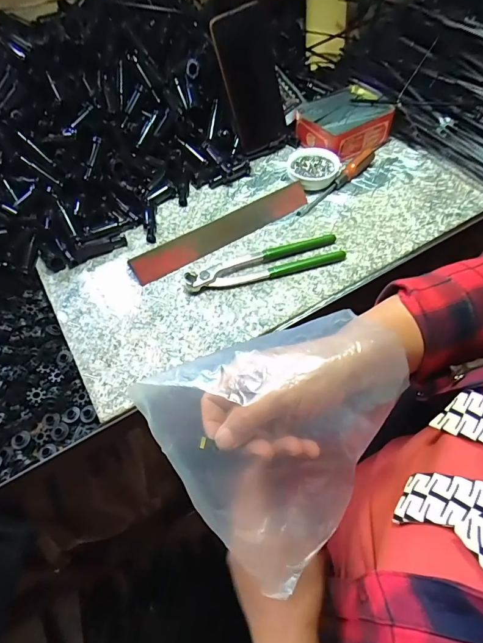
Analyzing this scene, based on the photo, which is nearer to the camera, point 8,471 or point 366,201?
point 8,471

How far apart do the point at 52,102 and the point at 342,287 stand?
1.595 ft

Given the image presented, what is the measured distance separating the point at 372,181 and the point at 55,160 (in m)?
0.46

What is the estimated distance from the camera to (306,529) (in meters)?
0.27

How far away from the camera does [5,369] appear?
0.40 meters

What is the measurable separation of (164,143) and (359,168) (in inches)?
11.76

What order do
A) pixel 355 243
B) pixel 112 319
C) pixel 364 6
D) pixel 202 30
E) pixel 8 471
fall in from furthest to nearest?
pixel 364 6, pixel 202 30, pixel 355 243, pixel 112 319, pixel 8 471

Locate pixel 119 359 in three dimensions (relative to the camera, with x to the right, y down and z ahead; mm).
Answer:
(-138, 43, 410)

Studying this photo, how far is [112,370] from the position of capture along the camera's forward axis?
40.1 cm

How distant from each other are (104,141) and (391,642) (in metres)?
0.63

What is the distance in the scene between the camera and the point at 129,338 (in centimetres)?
42.4

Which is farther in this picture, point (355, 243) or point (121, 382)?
point (355, 243)

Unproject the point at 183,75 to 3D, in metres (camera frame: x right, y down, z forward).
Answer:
(-0.090, -0.378, 0.581)

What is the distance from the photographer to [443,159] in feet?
1.87

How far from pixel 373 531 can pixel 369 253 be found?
0.32 metres

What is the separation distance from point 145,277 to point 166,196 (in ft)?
0.52

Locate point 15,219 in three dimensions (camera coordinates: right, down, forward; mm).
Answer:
(-303, -136, 490)

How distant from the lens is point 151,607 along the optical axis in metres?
0.80

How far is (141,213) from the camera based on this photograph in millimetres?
533

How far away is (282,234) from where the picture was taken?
0.51 m

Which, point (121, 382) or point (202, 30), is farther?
point (202, 30)

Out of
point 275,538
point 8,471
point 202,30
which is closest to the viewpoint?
point 275,538

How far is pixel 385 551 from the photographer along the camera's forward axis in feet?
0.86
